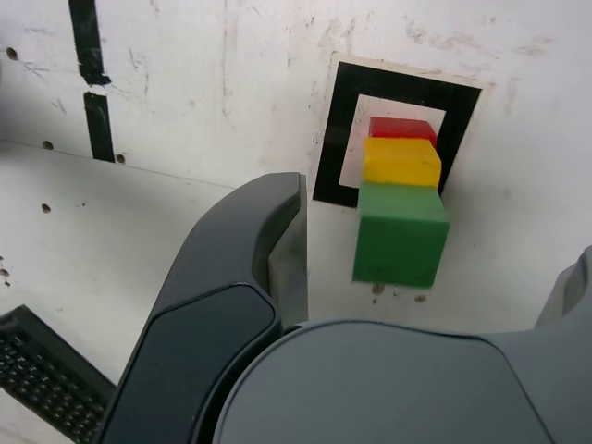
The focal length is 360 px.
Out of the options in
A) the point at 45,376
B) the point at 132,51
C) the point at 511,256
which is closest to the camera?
the point at 132,51

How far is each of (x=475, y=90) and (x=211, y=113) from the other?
188 millimetres

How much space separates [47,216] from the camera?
1.141 ft

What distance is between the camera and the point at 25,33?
0.265 metres

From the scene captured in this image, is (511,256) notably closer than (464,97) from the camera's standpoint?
No

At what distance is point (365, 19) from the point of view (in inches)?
9.01

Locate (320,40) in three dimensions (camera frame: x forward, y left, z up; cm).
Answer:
(23.8, -1.8, 12.1)

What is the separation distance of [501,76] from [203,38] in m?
0.201

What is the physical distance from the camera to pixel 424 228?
159 millimetres

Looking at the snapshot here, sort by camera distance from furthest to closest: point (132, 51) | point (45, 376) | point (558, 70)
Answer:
1. point (45, 376)
2. point (132, 51)
3. point (558, 70)

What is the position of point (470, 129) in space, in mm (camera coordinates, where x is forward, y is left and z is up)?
(253, -125, 65)

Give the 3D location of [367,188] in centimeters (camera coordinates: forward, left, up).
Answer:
(18.8, -3.9, 1.8)

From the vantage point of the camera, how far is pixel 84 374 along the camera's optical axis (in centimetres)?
43.9

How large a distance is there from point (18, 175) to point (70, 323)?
0.187 m

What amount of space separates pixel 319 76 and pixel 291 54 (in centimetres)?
2.4

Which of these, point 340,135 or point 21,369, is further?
point 21,369

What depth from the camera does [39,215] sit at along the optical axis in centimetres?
34.9

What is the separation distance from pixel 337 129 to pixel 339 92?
0.026 metres

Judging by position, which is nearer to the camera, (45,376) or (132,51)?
(132,51)

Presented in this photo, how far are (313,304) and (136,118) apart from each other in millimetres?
228

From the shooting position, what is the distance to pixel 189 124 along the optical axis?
0.281 m

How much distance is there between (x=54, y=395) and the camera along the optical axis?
460 millimetres

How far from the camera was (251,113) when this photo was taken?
0.270 m
